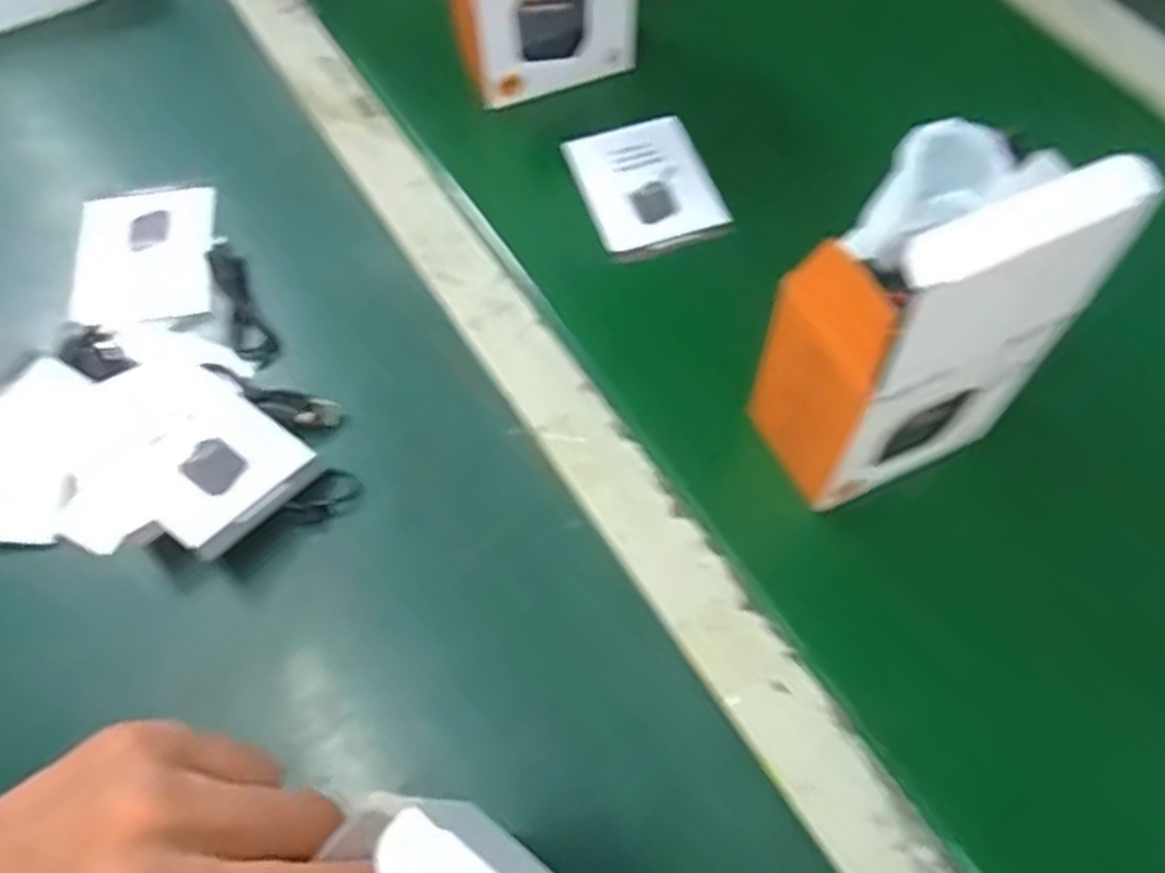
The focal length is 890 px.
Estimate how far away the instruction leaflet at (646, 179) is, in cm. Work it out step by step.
Edge pixels: (621, 127), (674, 247)
Actual size ~ 7.9 cm
Size in pixels = sqrt((674 - 621)**2 + (247 - 127)**2) = 131 px
Distance = focal length * actual size / size in pixels = 890 * 7.9 / 131 = 53.7 cm
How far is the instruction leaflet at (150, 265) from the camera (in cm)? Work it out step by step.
Edge pixels: (73, 267), (210, 267)
Actual size ~ 7.7 cm
Size in pixels = 210 - 73 = 137 px
Distance = focal length * actual size / size in pixels = 890 * 7.7 / 137 = 50.0 cm
